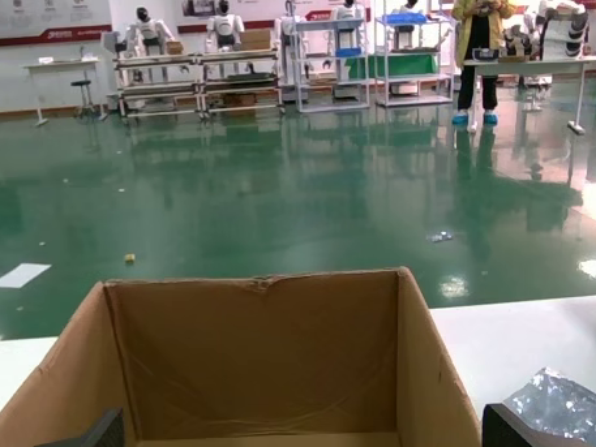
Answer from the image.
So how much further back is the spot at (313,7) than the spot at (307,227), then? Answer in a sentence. Depth difference is 3.67 m.
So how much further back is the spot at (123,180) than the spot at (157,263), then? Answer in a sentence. Depth difference is 1.36 m.
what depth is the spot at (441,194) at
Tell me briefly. Maybe 3.32 m.
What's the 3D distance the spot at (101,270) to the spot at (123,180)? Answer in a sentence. It's about 1.55 m.
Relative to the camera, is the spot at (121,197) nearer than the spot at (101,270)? No
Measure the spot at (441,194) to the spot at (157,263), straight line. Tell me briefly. Best guess: 1.84 m.
